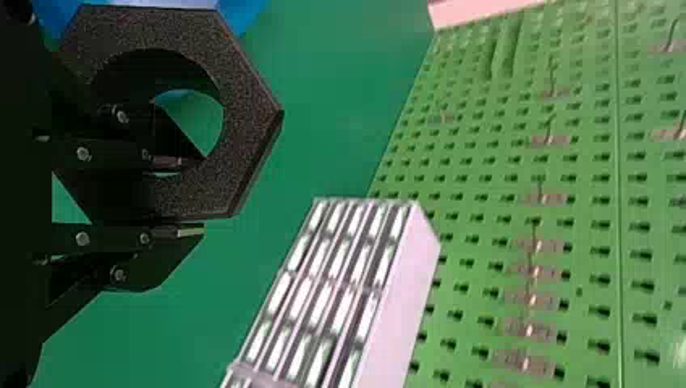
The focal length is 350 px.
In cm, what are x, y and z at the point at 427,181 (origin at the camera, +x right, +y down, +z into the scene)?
(18.9, -3.5, 79.7)

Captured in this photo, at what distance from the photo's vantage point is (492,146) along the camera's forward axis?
778mm

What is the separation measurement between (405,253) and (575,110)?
0.505m

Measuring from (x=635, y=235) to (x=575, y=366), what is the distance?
0.747ft

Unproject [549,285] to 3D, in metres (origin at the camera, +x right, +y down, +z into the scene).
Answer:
(0.324, 0.140, 0.549)

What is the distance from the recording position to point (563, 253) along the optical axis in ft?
1.862

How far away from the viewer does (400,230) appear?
1.806 ft

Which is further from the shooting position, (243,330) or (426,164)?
(426,164)

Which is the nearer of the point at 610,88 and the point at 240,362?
the point at 240,362

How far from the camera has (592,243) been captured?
556 mm

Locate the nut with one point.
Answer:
(246, 110)

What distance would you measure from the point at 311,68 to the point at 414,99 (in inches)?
16.73

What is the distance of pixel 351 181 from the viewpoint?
0.805 m

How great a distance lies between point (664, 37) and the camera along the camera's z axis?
0.738 metres

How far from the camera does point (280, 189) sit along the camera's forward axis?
24.59 inches

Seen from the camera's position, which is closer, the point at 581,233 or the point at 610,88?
the point at 581,233

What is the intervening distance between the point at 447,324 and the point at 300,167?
38.1 cm

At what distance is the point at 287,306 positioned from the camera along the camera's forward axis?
567mm
